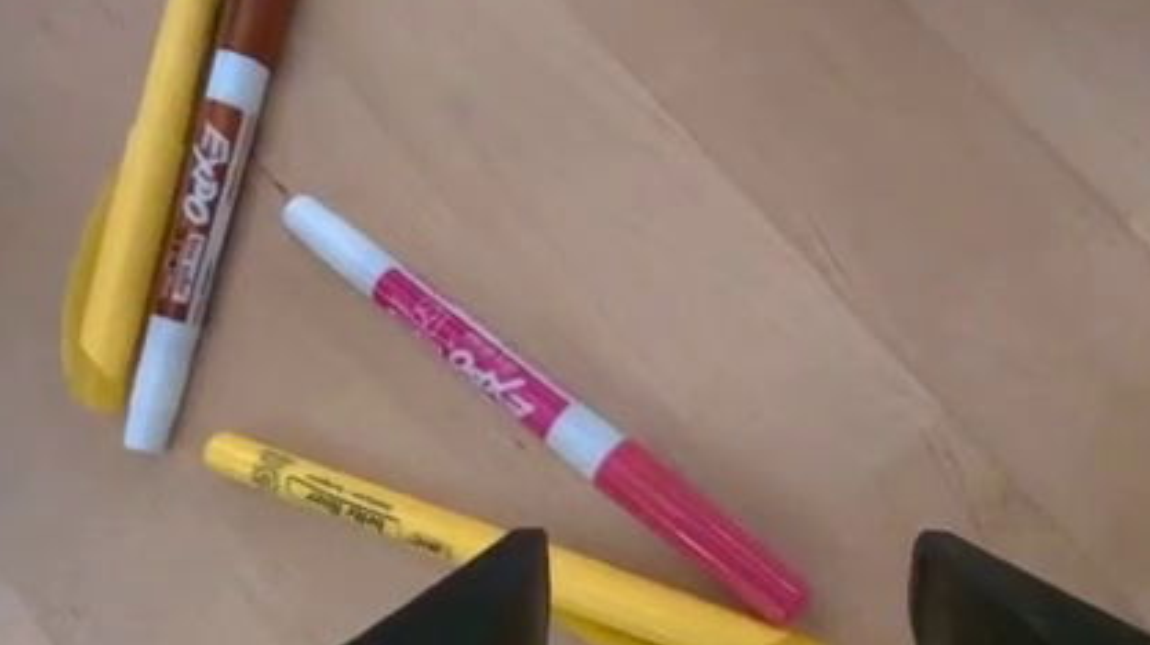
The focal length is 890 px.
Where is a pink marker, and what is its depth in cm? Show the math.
Pixel: (638, 480)
Edges: (287, 205), (801, 608)
Span in pixels = √((801 - 287)² + (608 - 205)²) = 653 px
Actual span ≈ 13.7 cm
Distance from the camera = focal length × actual span / span in pixels = 890 × 13.7 / 653 = 18.7 cm
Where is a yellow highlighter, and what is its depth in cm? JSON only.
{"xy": [122, 230], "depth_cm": 19.6}
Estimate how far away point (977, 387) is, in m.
0.169
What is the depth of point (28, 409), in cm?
21.1
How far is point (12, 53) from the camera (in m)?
0.214
